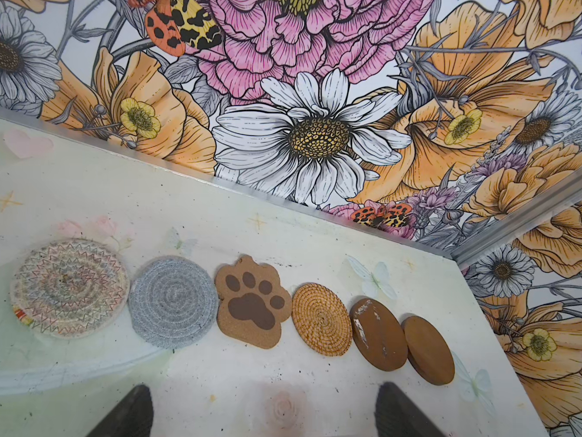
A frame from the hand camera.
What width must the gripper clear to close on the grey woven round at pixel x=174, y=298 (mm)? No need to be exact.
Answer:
102
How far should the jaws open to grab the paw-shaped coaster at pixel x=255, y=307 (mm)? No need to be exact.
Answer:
109
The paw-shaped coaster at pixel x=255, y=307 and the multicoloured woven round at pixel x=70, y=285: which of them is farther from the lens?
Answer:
paw-shaped coaster
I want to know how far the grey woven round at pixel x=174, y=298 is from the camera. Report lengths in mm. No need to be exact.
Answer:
353
